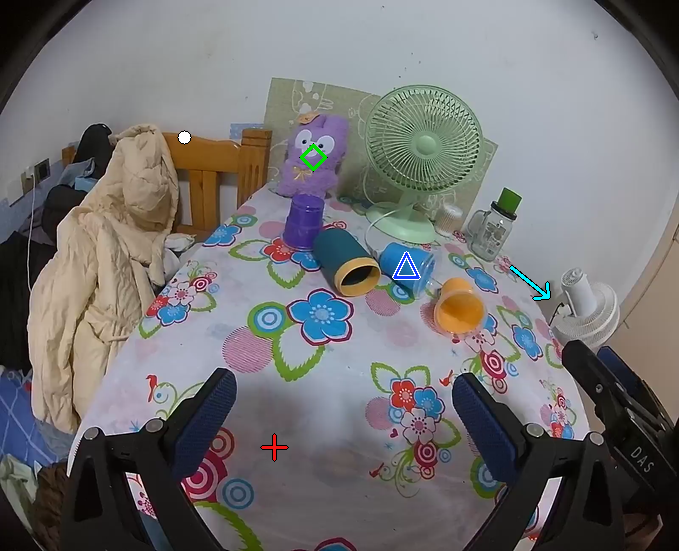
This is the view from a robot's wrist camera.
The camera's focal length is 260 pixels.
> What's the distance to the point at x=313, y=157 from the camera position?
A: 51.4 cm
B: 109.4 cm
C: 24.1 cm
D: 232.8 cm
A
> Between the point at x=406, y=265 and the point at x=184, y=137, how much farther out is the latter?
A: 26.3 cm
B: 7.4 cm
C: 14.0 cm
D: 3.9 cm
C
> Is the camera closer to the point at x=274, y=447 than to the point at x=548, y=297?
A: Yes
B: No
A
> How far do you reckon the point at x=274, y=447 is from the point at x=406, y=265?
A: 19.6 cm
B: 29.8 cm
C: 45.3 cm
B
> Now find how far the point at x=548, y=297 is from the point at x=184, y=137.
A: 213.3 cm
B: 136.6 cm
B
